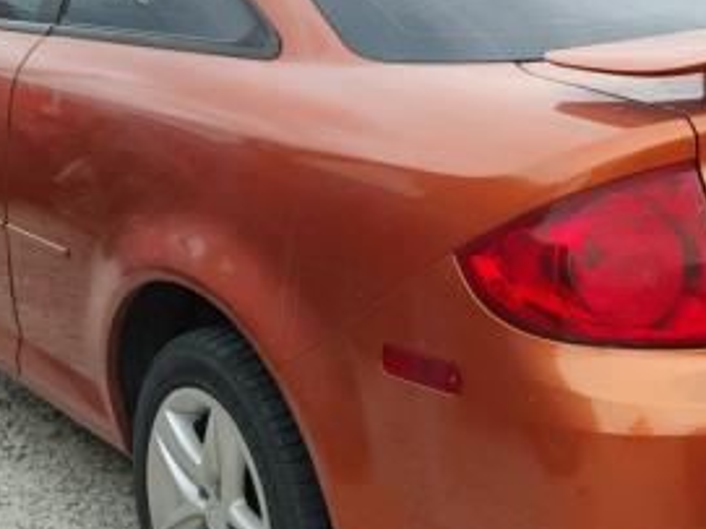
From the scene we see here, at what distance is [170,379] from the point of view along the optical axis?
2.94 m

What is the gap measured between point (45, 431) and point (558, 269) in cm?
233

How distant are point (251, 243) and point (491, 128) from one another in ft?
1.66

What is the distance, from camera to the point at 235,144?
271 centimetres

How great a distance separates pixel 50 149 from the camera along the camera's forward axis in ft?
10.6

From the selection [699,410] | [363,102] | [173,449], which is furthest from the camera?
[173,449]

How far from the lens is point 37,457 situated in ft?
13.3

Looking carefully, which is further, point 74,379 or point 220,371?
point 74,379

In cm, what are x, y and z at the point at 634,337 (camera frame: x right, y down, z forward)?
(38, 10, 218)

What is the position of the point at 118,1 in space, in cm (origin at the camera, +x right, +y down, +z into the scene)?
(-46, -52, 325)

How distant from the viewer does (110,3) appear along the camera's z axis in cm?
327

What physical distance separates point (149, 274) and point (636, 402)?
3.58 feet

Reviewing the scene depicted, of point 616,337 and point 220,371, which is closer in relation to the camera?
point 616,337

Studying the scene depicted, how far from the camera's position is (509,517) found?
7.41ft

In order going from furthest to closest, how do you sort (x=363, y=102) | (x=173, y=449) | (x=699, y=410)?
(x=173, y=449) → (x=363, y=102) → (x=699, y=410)

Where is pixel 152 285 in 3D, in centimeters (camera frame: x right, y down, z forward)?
(-36, 4, 299)

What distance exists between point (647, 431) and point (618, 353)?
12 cm

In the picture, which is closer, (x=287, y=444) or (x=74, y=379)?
(x=287, y=444)

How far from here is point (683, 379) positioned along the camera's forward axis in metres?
2.15

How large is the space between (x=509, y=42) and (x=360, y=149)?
360mm

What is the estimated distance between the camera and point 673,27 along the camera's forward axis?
9.19 feet

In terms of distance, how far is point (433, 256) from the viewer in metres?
2.29

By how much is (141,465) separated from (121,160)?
58cm
